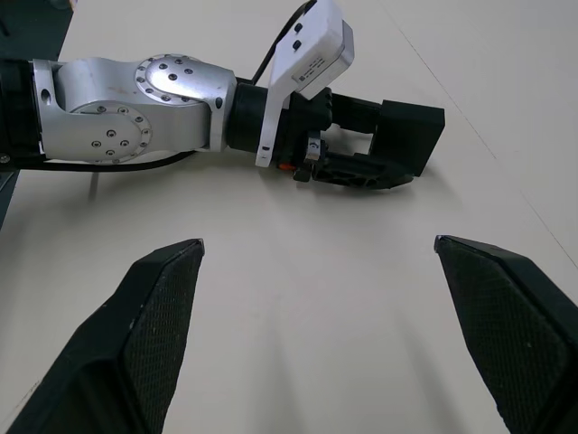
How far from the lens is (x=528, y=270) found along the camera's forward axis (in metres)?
0.071

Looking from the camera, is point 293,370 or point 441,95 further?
point 441,95

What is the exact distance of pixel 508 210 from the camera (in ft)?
0.865

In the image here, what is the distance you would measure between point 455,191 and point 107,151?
0.251m

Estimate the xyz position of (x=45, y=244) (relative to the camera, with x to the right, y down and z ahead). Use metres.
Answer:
(-0.163, 0.019, 0.241)

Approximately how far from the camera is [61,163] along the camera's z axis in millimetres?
237

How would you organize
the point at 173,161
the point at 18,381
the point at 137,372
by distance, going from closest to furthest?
the point at 137,372 < the point at 18,381 < the point at 173,161

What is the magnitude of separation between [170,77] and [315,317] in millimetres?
177

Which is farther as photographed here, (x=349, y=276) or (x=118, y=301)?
(x=349, y=276)

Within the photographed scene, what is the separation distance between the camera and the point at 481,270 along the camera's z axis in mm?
79

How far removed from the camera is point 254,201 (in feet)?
0.861

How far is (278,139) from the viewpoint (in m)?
0.241

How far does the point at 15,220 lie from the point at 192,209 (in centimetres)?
12.6

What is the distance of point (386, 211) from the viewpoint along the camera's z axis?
0.850ft

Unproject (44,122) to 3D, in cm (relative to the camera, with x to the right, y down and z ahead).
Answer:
(-13.8, -5.4, 20.3)

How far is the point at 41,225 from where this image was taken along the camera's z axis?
0.818 ft

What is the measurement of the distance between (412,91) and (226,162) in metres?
0.198

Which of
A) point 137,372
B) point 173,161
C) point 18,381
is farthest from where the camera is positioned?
point 173,161

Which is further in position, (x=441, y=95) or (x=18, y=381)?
(x=441, y=95)

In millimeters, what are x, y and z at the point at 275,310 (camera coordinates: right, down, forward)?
(-5, 56, 214)

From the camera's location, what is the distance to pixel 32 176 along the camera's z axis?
0.273m

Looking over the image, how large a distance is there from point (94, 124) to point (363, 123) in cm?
18.4

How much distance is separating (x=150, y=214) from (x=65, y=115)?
83 mm
